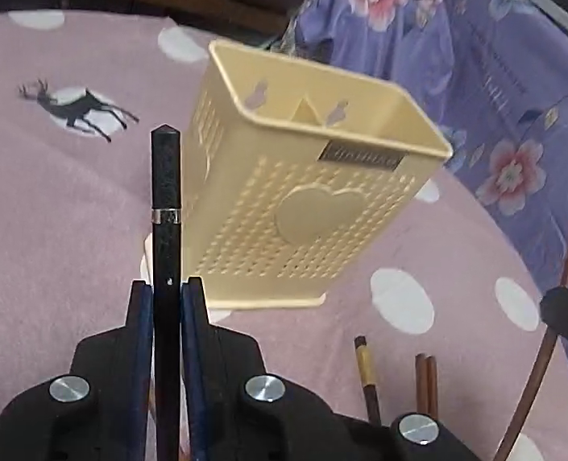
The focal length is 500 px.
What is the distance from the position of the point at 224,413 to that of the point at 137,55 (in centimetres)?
49.7

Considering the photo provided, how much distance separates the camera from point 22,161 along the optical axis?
1.074 feet

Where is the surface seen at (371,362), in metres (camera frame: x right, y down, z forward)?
(0.066, 0.096, 0.351)

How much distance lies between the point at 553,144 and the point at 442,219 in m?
0.46

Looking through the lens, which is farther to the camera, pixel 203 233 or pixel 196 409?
pixel 203 233

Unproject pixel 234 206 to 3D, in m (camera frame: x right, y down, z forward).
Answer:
(-0.025, -0.012, 0.250)

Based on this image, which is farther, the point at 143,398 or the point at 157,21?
the point at 157,21

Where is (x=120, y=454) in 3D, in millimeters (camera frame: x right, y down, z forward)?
(-23, 35, 66)

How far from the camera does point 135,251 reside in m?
0.32

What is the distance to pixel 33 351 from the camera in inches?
9.52

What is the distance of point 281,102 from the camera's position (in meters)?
0.28

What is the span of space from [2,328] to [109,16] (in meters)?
0.44

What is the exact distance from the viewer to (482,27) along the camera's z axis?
39.59 inches

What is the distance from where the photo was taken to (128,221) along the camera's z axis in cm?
33.8

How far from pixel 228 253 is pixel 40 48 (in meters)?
0.33

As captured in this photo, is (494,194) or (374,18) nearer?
(374,18)

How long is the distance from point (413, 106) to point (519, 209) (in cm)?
65.6

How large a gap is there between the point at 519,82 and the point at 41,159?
919mm

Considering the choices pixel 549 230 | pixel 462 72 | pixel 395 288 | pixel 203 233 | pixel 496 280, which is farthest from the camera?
pixel 462 72

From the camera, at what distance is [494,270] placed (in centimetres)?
51.8

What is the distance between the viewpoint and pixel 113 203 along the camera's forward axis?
34.3 centimetres

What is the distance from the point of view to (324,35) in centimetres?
81.8

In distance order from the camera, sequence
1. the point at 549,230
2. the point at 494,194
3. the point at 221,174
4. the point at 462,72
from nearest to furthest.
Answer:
the point at 221,174, the point at 549,230, the point at 494,194, the point at 462,72
